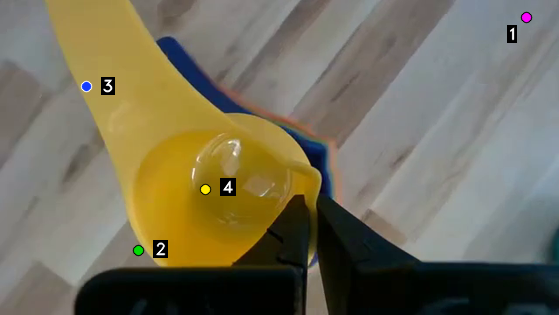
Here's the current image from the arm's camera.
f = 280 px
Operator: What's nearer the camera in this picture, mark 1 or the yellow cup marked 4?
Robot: the yellow cup marked 4
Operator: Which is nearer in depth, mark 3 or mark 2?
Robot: mark 3
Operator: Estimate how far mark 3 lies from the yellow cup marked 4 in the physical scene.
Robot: 59 millimetres
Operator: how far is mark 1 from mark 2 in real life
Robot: 334 millimetres
